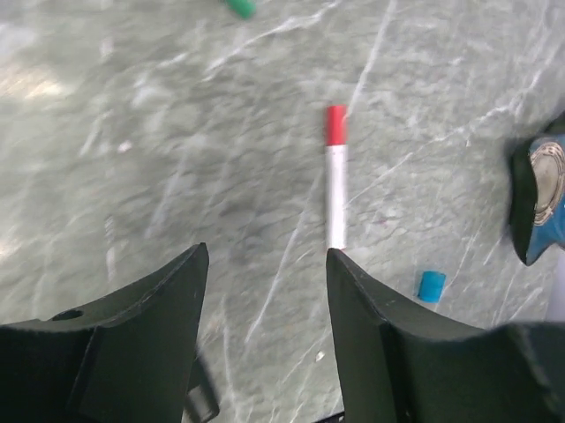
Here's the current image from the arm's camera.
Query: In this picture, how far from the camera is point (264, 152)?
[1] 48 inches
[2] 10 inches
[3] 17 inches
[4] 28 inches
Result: [2]
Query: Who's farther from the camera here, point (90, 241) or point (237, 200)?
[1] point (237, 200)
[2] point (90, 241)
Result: [1]
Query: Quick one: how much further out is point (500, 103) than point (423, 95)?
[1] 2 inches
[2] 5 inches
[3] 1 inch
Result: [1]
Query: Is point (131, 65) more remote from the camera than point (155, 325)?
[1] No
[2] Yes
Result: [2]
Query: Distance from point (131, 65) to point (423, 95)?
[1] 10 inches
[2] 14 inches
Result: [1]
